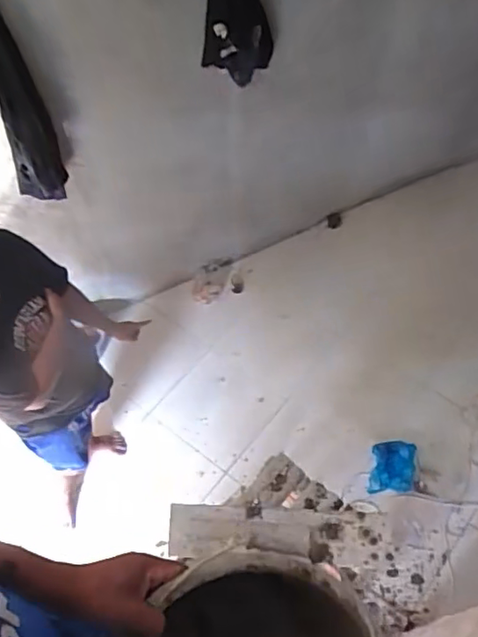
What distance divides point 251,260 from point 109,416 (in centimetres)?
100.0

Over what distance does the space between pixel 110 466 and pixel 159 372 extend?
471 mm

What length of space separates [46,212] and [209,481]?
1216mm

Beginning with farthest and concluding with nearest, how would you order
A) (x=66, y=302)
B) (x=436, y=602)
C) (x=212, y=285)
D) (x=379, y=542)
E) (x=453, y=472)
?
1. (x=212, y=285)
2. (x=453, y=472)
3. (x=436, y=602)
4. (x=66, y=302)
5. (x=379, y=542)

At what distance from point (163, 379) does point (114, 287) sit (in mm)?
452

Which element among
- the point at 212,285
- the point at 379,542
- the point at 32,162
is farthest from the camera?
the point at 212,285

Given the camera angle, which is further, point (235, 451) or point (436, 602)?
point (235, 451)

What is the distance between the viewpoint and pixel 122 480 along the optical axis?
2.296 m

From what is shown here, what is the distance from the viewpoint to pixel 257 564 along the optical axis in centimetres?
53.2

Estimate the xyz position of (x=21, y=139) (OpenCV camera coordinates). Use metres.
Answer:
(-0.660, -0.537, 1.783)

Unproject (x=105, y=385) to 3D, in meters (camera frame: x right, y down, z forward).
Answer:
(-0.473, 0.237, 2.005)

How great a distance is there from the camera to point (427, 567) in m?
2.165

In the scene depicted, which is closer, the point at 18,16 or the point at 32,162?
the point at 18,16

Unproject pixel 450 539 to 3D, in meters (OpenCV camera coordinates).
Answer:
(0.820, 0.862, 2.217)

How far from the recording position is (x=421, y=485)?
91.43 inches

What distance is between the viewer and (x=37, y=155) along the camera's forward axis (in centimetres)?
183.9

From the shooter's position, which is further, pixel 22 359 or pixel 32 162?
pixel 32 162

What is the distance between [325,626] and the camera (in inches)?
24.60

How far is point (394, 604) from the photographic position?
210.1cm

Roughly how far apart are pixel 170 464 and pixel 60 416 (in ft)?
2.413

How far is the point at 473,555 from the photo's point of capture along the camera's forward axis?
7.127 feet

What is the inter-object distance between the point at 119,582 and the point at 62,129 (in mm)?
1733

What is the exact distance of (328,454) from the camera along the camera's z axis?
2.444 m
